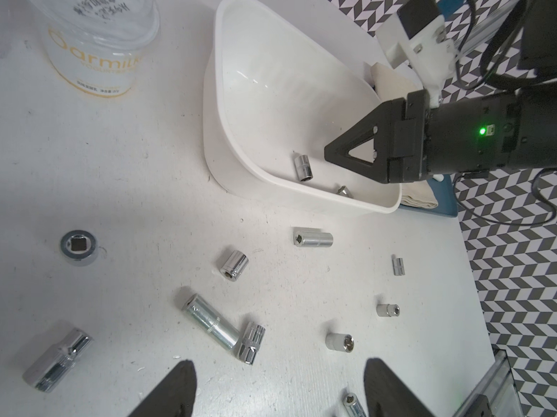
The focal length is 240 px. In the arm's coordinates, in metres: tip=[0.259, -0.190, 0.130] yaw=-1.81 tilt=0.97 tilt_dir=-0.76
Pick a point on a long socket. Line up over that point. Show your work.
Long socket: at (212, 323)
Spot straight below the gripper: (176, 338)
Gap right in the image: about 0.020 m
Gap up in the image: about 0.009 m
Image right, in the arm's axes = (cos(yaw), sin(yaw)) = (cos(-1.81), sin(-1.81)) = (-0.237, -0.972)
Image up, in the arm's axes = (-sin(yaw), cos(yaw)) = (0.972, -0.237)
Move = gap right * image right + gap up * image up = 0.020 * (-0.237, -0.972) + 0.009 * (0.972, -0.237) = (0.004, -0.022) m
Target = tip + move = (0.259, -0.190) + (0.004, -0.022) = (0.263, -0.212) m
Length of the move = sqrt(0.004^2 + (-0.022)^2) = 0.022 m
Lined up to begin with (within 0.02 m)? 0.022 >= 0.02, so no
